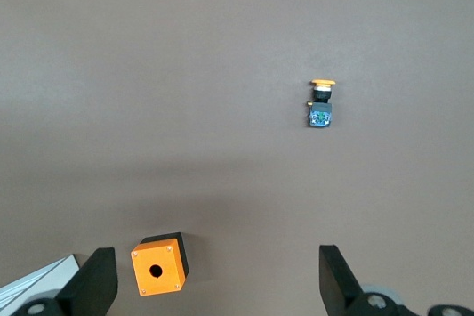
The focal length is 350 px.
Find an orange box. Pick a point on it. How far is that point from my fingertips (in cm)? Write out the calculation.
Where the fingertips would meet: pixel (217, 252), depth ≈ 16.4 cm
Orange box: pixel (158, 258), depth ≈ 56.0 cm
Forward = object depth − fingertip depth = 56.0 − 16.4 = 39.6 cm
Right of the fingertips ≈ -12.3 cm
Down from the fingertips ≈ 15.5 cm
Distance = √(forward² + right² + down²) = √(39.6² + (-12.3)² + 15.5²) = 44.3 cm
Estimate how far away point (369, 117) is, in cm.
58.2
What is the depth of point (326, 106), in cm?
55.7
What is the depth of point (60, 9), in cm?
60.9
